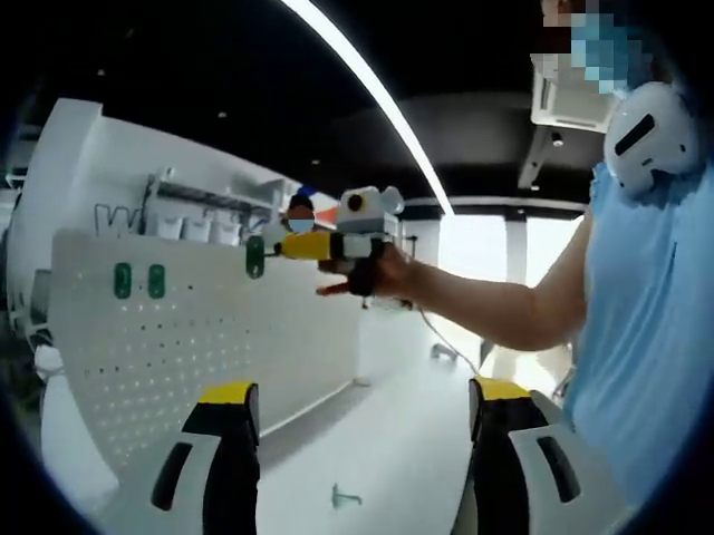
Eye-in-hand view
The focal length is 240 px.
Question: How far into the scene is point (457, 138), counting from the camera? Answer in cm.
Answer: Point (457, 138) is at a depth of 254 cm.

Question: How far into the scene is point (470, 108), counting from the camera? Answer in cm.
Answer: Point (470, 108) is at a depth of 189 cm.

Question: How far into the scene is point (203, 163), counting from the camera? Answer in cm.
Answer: Point (203, 163) is at a depth of 222 cm.

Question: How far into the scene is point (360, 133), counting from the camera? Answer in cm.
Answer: Point (360, 133) is at a depth of 255 cm.

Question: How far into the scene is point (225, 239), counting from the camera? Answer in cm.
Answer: Point (225, 239) is at a depth of 210 cm.

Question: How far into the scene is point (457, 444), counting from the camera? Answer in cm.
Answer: Point (457, 444) is at a depth of 36 cm.

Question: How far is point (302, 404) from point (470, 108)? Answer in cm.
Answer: Point (470, 108) lies at a distance from point (302, 404) of about 281 cm.

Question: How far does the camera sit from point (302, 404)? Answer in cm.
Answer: Along the camera's viewing axis, point (302, 404) is 48 cm out.

